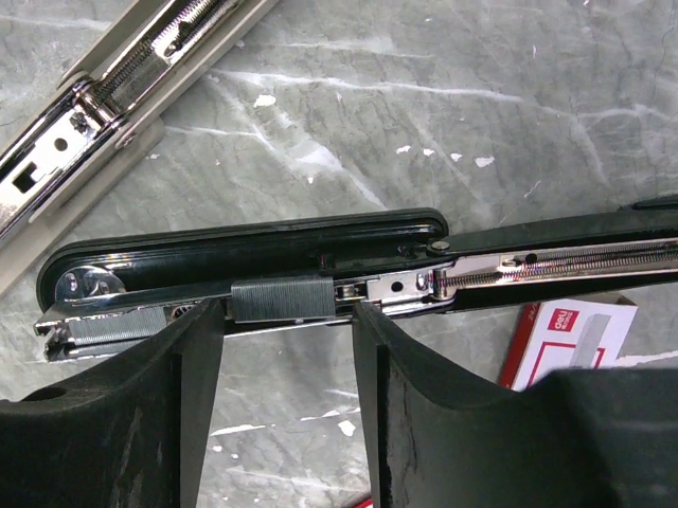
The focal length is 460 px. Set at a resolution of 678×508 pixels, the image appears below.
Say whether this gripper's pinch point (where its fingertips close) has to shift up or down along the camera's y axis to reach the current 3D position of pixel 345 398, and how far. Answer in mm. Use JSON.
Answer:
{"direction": "down", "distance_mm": 46}

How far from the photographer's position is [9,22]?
14.2cm

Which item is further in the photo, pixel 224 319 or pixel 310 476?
pixel 310 476

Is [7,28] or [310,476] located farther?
[310,476]

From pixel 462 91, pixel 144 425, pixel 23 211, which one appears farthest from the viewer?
pixel 462 91

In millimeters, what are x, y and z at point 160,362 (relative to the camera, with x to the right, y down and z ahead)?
(-36, 22, 89)

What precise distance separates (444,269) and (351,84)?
7.1 cm

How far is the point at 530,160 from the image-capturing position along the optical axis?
0.573 ft

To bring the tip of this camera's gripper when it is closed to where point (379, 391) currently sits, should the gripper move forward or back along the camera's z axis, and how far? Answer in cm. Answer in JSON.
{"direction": "back", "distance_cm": 4.7}

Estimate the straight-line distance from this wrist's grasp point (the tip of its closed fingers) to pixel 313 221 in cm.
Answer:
3.8

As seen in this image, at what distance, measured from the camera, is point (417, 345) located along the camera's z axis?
0.335 ft

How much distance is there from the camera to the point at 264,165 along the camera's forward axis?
6.53 inches

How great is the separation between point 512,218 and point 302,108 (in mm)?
90

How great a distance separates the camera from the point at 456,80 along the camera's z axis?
162 mm

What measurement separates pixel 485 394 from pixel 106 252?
144 millimetres

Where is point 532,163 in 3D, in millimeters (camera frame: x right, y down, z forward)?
(71, -34, 175)

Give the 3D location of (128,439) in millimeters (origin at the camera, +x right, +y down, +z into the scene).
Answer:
(-33, 29, 70)

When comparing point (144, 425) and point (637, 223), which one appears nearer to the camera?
point (144, 425)

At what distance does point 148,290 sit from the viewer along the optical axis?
15.5 centimetres

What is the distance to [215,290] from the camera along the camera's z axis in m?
0.151

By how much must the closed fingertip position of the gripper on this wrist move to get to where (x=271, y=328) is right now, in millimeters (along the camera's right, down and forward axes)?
(-6, 7, 6)

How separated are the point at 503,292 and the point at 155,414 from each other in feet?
0.395

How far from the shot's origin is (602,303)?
0.607ft

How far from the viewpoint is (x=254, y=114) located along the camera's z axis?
6.28 inches

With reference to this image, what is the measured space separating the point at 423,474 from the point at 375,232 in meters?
0.110

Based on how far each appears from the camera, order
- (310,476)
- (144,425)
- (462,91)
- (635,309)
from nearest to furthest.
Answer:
(144,425) → (462,91) → (635,309) → (310,476)

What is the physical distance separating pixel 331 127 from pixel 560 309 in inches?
4.45
